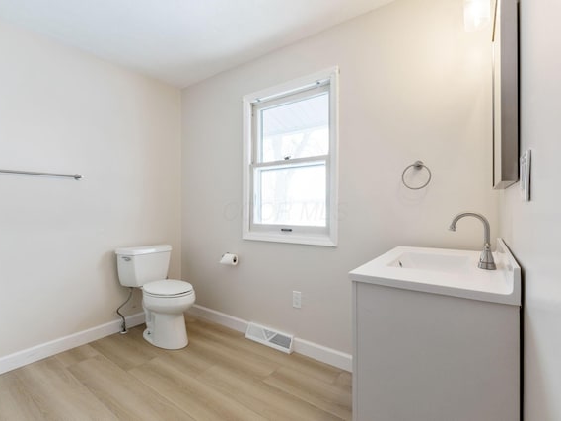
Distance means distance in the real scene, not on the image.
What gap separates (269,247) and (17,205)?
1.74 metres

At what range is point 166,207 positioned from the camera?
277 centimetres

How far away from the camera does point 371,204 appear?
1759 mm

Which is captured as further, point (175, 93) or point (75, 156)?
point (175, 93)

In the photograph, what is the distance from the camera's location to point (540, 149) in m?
0.61

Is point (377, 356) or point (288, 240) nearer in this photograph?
point (377, 356)

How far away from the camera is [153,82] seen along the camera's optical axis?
8.74 ft

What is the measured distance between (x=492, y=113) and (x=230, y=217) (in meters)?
1.94

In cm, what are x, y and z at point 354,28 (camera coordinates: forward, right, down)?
(181, 49, -120)

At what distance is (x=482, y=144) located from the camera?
1431 millimetres

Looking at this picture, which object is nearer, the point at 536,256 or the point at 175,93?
the point at 536,256

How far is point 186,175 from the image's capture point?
2832 mm

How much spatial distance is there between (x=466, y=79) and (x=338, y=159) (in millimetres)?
808

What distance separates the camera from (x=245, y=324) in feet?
7.72

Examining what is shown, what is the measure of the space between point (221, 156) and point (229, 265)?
0.99m

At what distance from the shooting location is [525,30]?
0.78 meters

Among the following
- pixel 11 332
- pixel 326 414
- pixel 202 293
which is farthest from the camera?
pixel 202 293

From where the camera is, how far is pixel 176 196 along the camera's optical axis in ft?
9.41

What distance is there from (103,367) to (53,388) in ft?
0.86

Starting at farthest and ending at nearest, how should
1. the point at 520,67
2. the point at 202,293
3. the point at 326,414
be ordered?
the point at 202,293
the point at 326,414
the point at 520,67

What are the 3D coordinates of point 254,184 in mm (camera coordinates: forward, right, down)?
(2367, -217, -218)

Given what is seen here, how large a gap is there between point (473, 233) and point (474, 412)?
0.91m

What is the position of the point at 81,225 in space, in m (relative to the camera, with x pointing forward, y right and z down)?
(2.21, -1.56, 0.12)
